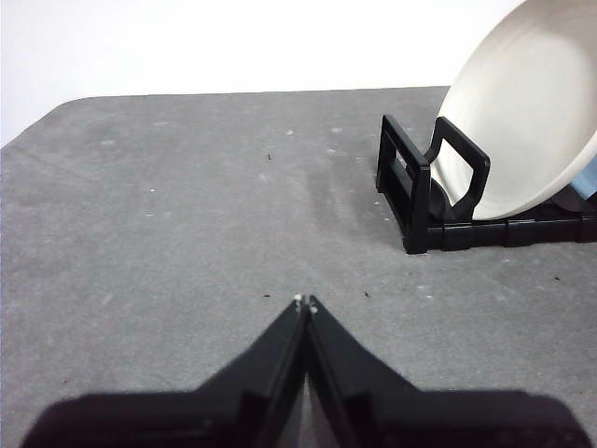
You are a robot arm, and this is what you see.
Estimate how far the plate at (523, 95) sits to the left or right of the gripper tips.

Roughly 19.1 cm to the right for the plate at (523, 95).

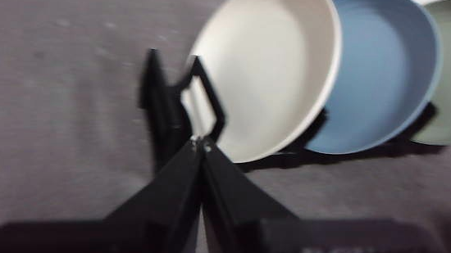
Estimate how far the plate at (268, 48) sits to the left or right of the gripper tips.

Roughly 7.4 cm to the right for the plate at (268, 48).

